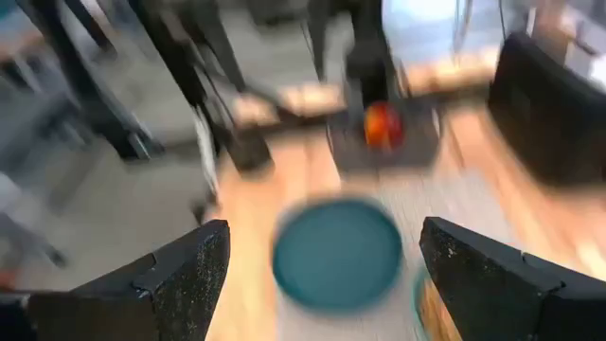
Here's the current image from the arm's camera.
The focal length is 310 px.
the surface at <538, 34> observed depth: 18 inches
the surface at <373, 61> depth estimate: 22 inches
the surface at <329, 262> depth: 19 inches
camera depth of the surface at <265, 190>: 25 inches
the surface at <67, 132> z distance from camera: 96 inches
